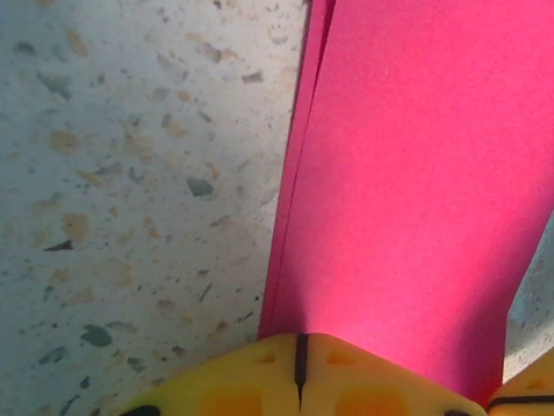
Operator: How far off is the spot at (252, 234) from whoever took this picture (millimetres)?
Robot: 76 millimetres
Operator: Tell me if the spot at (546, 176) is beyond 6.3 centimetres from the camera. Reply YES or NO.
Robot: YES
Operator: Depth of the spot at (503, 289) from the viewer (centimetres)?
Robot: 13.1 centimetres
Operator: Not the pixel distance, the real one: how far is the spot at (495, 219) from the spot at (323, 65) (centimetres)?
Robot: 7.1 centimetres
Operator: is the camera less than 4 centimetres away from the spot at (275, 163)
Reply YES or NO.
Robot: NO
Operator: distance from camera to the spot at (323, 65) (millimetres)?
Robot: 69 millimetres
